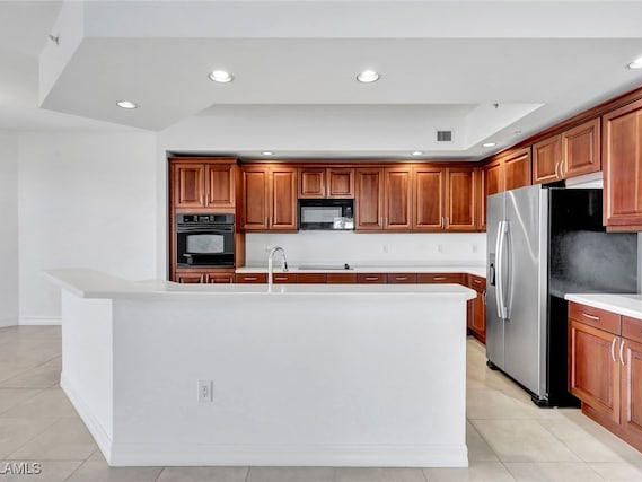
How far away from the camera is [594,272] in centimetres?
302

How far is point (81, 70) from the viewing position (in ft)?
7.97

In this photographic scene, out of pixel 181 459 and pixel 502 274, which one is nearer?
pixel 181 459

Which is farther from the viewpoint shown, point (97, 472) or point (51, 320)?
point (51, 320)

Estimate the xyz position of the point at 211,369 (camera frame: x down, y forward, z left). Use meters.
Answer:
(0.74, 2.30, 0.63)

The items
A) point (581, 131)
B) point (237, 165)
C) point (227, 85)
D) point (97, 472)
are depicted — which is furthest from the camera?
point (237, 165)

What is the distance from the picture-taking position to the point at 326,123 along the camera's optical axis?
4.65 m

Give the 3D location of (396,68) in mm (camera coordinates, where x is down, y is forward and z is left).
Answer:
(-1028, 2364, -451)

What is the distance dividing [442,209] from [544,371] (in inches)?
102

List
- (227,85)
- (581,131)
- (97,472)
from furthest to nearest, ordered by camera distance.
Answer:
(581,131) → (227,85) → (97,472)

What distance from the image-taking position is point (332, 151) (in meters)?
4.76

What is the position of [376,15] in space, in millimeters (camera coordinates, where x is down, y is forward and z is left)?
(-1144, 2014, -281)

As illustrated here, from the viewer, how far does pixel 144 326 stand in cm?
230

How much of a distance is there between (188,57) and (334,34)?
835 millimetres

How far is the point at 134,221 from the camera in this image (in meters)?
5.21

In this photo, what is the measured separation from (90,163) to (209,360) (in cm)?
413

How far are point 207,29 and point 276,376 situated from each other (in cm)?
189

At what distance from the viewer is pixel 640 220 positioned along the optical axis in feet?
8.66

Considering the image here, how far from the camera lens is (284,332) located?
2287 mm

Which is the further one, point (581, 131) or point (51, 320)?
point (51, 320)

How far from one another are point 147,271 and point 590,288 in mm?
4840

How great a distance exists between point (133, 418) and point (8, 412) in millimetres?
1359

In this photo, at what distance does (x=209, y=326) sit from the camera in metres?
2.29
